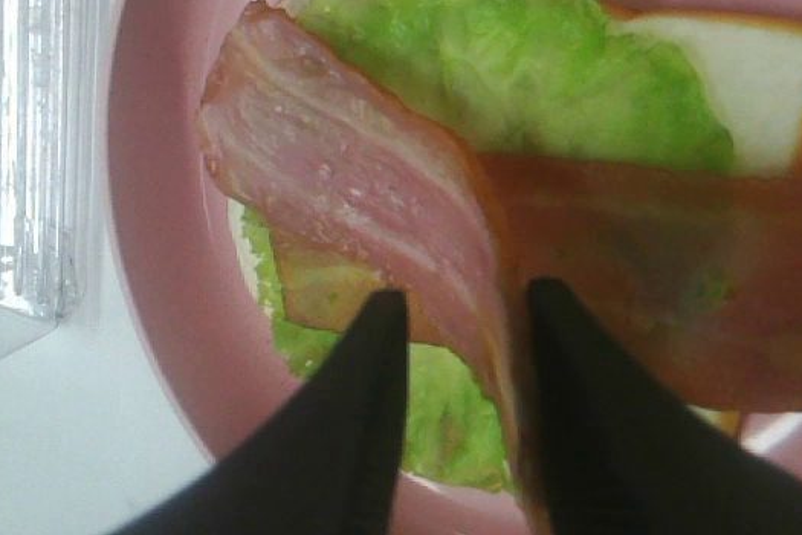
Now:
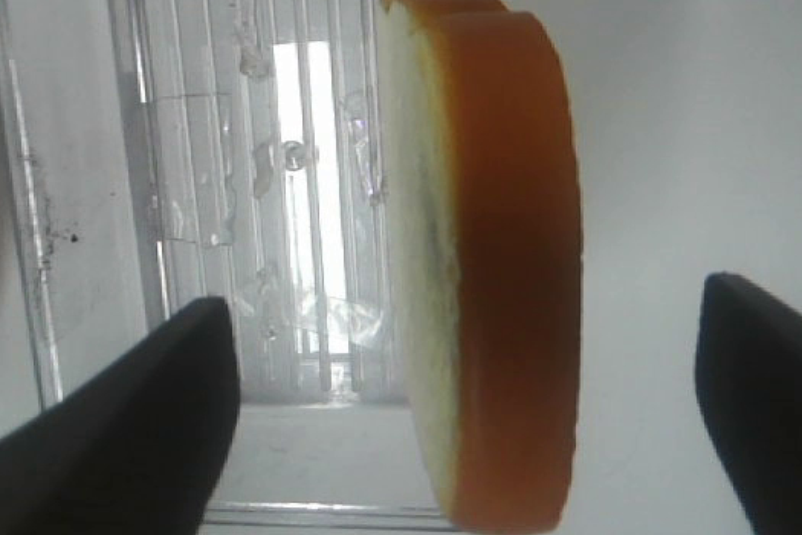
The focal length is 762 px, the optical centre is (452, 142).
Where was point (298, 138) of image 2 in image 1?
out of view
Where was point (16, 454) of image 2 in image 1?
on the gripper
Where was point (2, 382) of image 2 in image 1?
out of view
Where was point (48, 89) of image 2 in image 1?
out of view
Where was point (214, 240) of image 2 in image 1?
out of view
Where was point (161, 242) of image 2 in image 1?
out of view
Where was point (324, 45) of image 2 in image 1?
out of view
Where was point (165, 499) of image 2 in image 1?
on the gripper
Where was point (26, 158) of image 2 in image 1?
out of view
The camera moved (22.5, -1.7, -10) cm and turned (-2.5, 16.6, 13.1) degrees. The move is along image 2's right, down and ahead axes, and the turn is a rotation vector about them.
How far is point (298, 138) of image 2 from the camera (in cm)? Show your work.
Same point in image 1: out of view, so can't triangulate
Estimated depth ≈ 25.7 cm
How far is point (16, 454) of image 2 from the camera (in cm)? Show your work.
Same point in image 1: it moves with the camera, so can't triangulate
Estimated depth ≈ 7.6 cm
